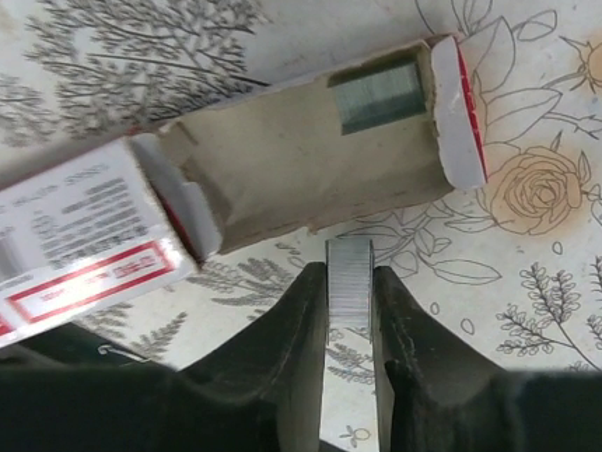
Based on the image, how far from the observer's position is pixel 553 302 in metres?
0.163

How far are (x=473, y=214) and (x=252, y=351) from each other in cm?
8.6

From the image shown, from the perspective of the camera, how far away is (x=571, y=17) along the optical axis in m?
0.123

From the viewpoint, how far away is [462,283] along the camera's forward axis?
6.34 inches

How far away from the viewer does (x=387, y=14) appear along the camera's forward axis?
0.411 feet

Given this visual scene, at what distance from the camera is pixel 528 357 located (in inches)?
6.84

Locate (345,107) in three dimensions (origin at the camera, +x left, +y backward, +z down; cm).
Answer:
(-1.1, -13.4, -2.9)

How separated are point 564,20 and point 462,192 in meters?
0.050

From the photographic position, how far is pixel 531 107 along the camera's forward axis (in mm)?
134

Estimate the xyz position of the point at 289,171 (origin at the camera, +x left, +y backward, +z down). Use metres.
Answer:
(0.003, -0.146, -0.015)

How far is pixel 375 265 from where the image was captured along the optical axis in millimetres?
159

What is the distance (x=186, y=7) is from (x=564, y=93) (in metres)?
0.094

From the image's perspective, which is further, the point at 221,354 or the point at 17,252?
the point at 17,252

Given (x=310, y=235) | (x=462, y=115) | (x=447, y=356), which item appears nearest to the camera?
(x=447, y=356)

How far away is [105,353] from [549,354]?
5.64 inches

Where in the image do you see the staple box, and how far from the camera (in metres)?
(41, 238), 0.140 metres

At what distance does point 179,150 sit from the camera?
0.455ft
